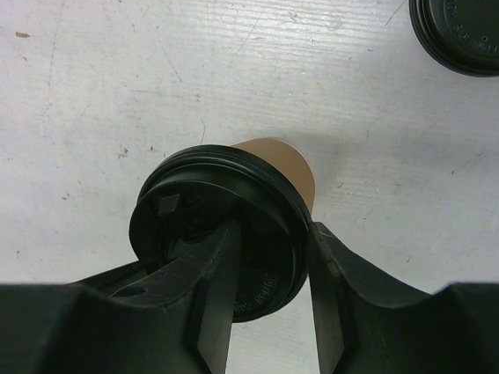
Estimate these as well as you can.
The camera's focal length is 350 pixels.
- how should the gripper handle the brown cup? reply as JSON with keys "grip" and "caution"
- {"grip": "close gently around the sides of the cup and keep it upright", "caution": "don't squeeze hard, the cup could crush or the lid could pop off"}
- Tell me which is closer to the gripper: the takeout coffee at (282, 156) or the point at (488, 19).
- the takeout coffee
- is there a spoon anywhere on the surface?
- No, none visible.
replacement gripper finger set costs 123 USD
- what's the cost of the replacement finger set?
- 123 USD
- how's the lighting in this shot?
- The pale surface is evenly lit, but the black parts are dark and lose some detail.
